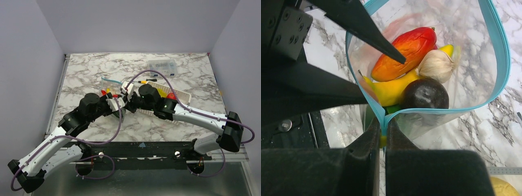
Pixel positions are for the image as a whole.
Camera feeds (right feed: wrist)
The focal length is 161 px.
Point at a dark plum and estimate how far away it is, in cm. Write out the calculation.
Pixel: (424, 96)
Opposite edges: (402, 93), (446, 93)
Size in the image = 446 - 402 = 44 px
Actual size: about 5.5 cm
Depth = focal length * actual size / size in the image = 161 * 5.5 / 44 = 20.1 cm
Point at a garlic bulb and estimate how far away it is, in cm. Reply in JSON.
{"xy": [436, 65], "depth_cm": 20.8}
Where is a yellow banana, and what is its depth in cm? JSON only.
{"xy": [391, 87], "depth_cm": 21.8}
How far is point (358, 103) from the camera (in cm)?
13.1
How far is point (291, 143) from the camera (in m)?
0.35
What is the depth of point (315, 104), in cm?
10.2
